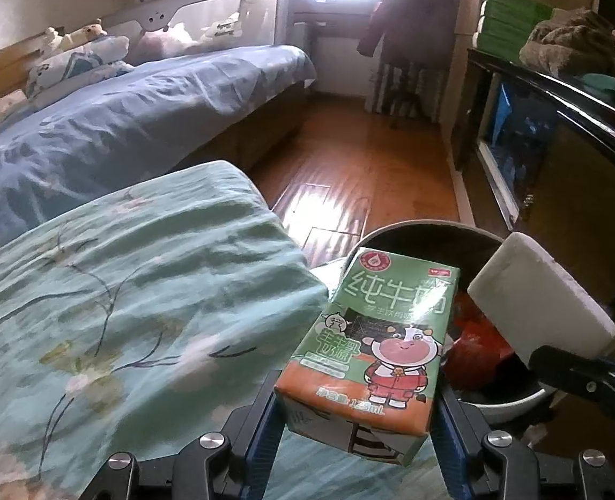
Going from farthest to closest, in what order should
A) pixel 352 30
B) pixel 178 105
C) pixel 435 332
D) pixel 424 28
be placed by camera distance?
1. pixel 352 30
2. pixel 424 28
3. pixel 178 105
4. pixel 435 332

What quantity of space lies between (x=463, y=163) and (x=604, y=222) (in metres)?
0.960

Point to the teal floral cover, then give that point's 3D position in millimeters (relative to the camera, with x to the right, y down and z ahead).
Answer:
(110, 332), at (-136, 50, 191)

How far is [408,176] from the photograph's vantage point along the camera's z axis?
57.30 inches

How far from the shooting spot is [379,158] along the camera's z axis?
1596 mm

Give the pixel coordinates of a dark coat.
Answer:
(410,16)

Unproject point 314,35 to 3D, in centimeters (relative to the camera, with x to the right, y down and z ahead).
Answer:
(-1.3, -164.6, 215.8)

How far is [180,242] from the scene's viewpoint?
0.258 m

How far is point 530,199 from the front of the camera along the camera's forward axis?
1.735ft

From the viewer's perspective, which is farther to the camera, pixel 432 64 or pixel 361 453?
pixel 432 64

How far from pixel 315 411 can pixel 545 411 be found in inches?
8.93

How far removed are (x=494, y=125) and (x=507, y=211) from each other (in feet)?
1.399

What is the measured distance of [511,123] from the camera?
2.500 feet

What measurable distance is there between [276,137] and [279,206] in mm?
480

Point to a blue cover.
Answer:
(83, 139)

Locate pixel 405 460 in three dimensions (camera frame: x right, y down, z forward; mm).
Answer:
(29, 66, 86)

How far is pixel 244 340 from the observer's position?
0.590 ft

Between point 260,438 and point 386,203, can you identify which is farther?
point 386,203

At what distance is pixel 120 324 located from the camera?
0.196 metres

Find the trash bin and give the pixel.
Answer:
(512, 403)

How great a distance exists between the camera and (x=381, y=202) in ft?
4.141
